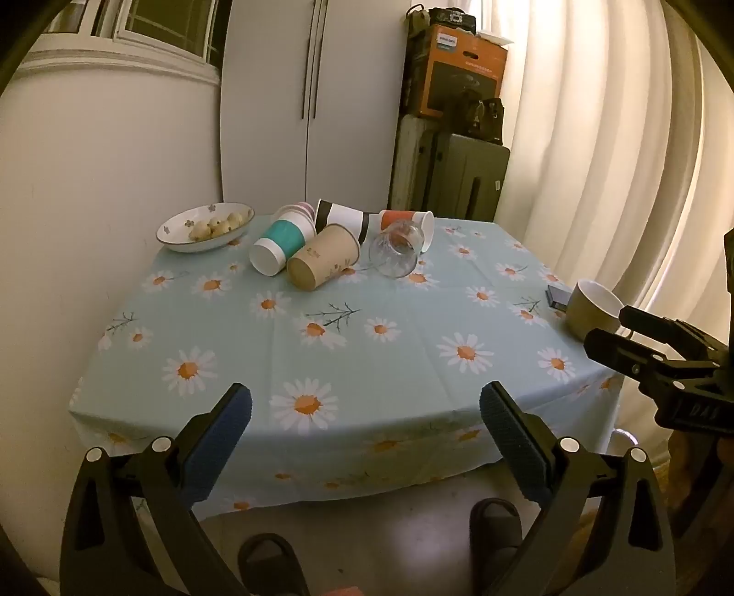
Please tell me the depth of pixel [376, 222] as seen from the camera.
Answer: 0.569 m
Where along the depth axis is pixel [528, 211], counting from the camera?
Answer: 1.110 m
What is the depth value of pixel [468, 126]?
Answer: 1.004 m
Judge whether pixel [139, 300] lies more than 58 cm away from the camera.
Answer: no
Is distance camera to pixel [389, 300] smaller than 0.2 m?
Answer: no
